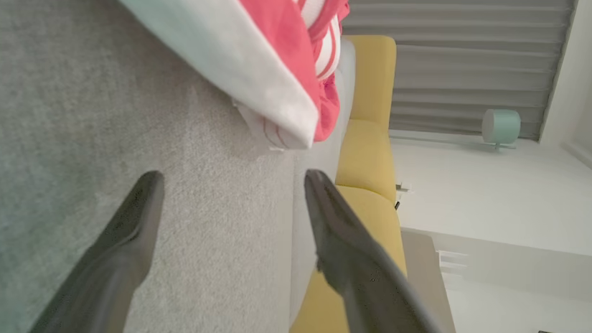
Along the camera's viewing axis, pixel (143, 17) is 69 mm out.
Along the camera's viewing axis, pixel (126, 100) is 100 mm out.
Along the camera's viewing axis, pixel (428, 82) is 3633 mm out.
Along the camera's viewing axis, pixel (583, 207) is 2477 mm out.
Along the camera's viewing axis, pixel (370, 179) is 1904 mm out.
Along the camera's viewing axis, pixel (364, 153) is 2243 mm out.
